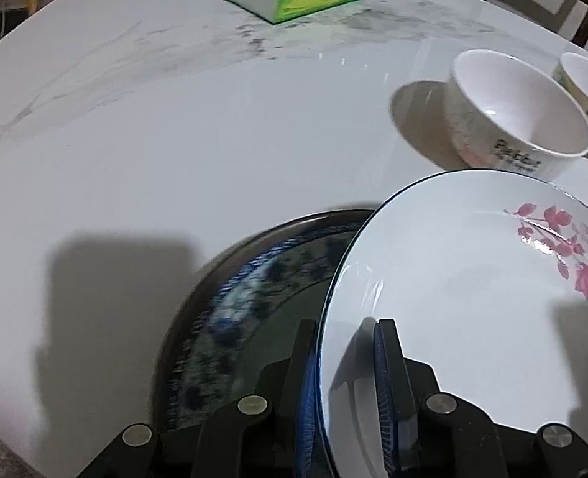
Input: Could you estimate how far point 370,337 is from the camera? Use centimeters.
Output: 12 centimeters
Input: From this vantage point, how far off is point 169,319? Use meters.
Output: 0.19 meters
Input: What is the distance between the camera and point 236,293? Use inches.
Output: 7 inches
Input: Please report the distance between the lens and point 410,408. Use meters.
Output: 0.07 meters
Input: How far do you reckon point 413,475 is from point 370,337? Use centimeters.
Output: 6 centimeters
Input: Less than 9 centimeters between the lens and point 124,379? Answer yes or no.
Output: No
